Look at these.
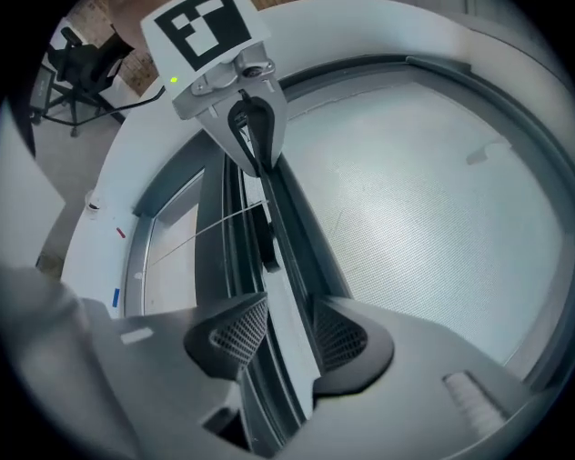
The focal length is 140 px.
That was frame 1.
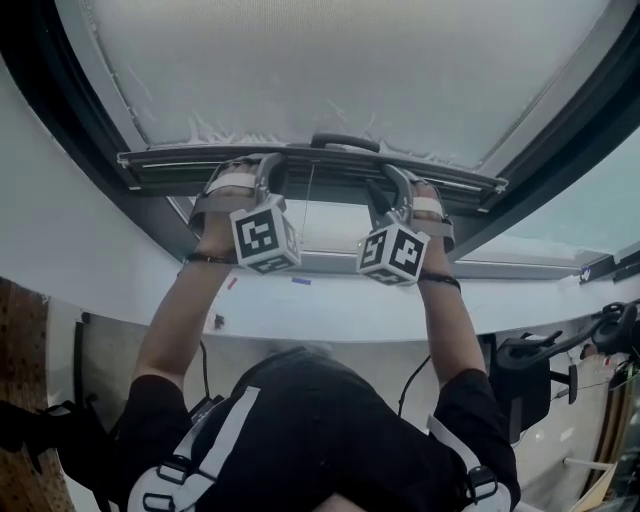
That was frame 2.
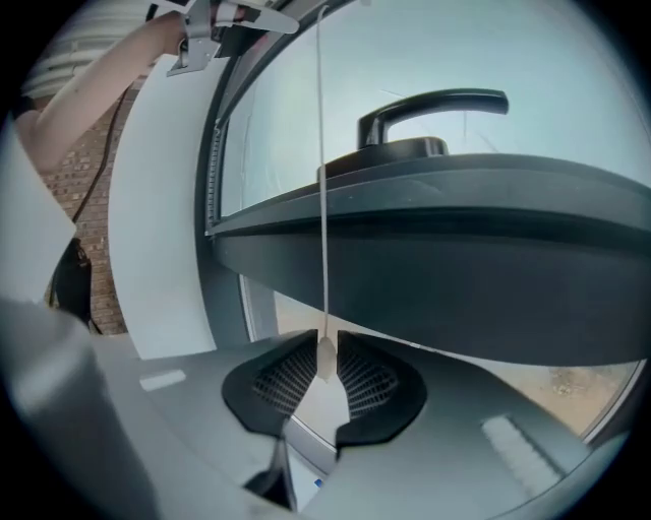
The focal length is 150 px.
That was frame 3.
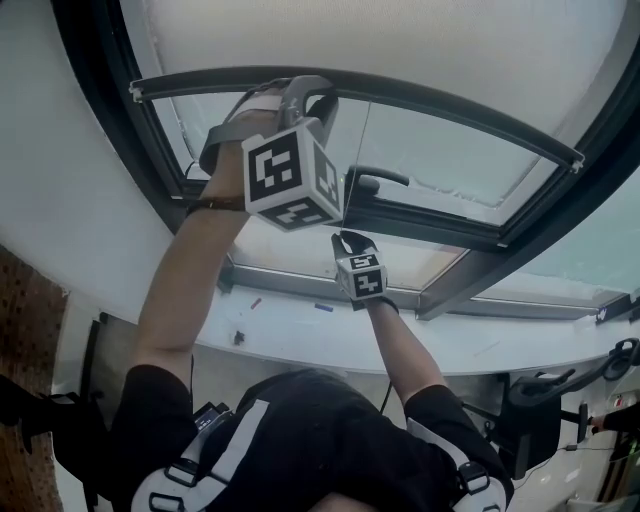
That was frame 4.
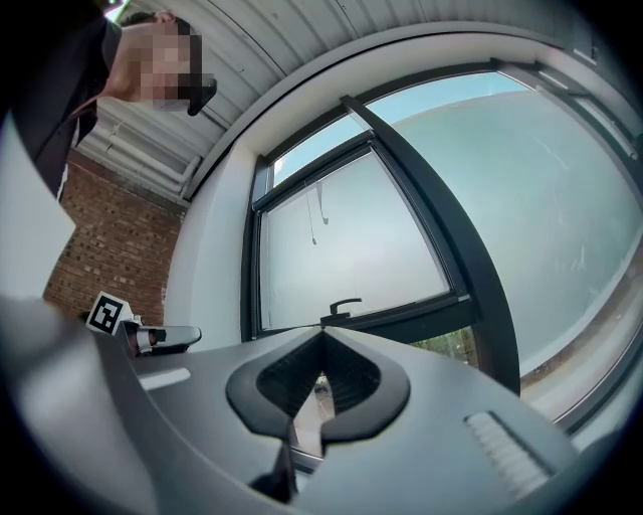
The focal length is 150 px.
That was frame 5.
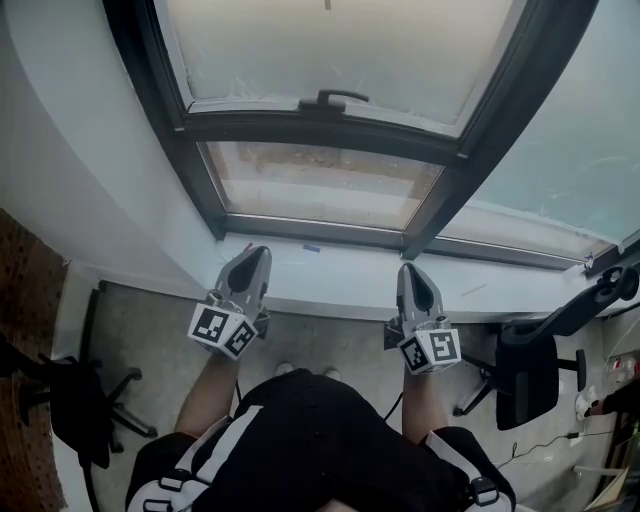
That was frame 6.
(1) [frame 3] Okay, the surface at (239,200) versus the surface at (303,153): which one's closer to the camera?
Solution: It's the surface at (303,153).
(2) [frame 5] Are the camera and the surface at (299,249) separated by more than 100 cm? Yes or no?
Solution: No.
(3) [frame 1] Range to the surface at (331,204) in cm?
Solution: 20.8 cm.
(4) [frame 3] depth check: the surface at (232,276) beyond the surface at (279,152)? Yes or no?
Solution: Yes.
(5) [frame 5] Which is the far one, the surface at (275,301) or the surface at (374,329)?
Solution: It would be the surface at (275,301).
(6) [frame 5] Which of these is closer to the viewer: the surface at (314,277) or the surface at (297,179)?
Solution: The surface at (314,277) is closer.
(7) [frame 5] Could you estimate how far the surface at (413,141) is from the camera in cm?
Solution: Maybe 55.8 cm.
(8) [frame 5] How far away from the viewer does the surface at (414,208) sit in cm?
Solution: That's 44.2 cm.
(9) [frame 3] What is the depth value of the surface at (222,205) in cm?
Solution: Approximately 32.5 cm.
